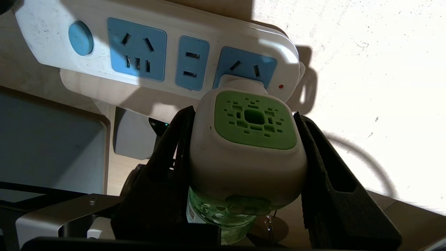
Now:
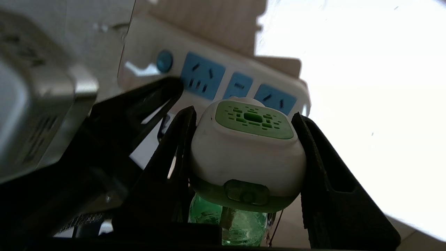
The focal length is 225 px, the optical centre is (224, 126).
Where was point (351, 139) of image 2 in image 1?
[352, 124]
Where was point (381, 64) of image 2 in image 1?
[389, 30]
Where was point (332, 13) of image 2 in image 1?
out of view
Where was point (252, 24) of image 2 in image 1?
out of view
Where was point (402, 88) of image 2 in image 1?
[416, 58]
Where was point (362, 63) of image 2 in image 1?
[364, 31]
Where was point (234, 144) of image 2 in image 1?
moved
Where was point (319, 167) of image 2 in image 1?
on the gripper
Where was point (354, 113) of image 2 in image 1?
[354, 95]
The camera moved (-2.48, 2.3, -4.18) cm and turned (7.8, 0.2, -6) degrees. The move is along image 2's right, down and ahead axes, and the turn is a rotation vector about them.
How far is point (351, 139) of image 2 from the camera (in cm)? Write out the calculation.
Same point in image 1: (352, 124)
Lens distortion: small
Corrected for the turn = (352, 124) rotated by (-7.8, -0.2, 6) degrees = (350, 168)
Parallax in y = 168 - 139 = 29 px
Pixels from centre = 168 - 126 = 42 px
Depth = (focal length × move down - pixels from centre × move ahead) / parallax = (225 × 2.3 - 42 × (-4.18)) / 29 = (517.5 - (-175.56)) / 29 = 693.06 / 29 = 23.9 cm
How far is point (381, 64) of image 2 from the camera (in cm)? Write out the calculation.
Same point in image 1: (389, 30)
Lens distortion: small
Corrected for the turn = (389, 30) rotated by (-7.8, -0.2, 6) degrees = (388, 81)
Parallax in y = 81 - 64 = 17 px
Pixels from centre = 81 - 126 = -45 px
Depth = (focal length × move down - pixels from centre × move ahead) / parallax = (225 × 2.3 - (-45) × (-4.18)) / 17 = (517.5 - 188.1) / 17 = 329.4 / 17 = 19.4 cm
